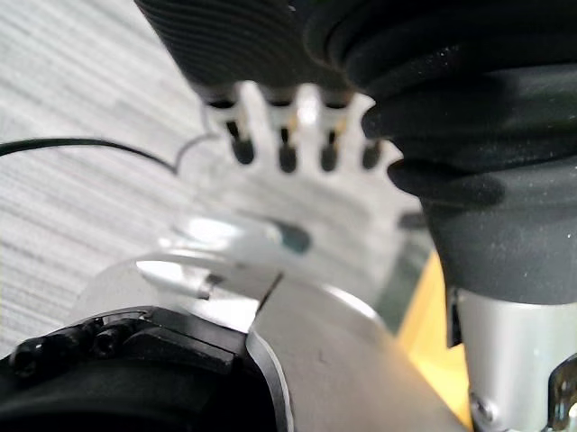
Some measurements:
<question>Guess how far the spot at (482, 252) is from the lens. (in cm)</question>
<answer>6.7 cm</answer>
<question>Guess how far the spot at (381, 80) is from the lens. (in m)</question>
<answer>0.067 m</answer>
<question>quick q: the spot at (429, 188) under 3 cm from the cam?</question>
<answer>No</answer>
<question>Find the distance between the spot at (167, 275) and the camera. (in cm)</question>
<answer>14.3 cm</answer>
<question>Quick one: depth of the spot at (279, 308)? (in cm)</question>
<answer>12.6 cm</answer>
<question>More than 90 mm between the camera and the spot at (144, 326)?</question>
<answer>Yes</answer>
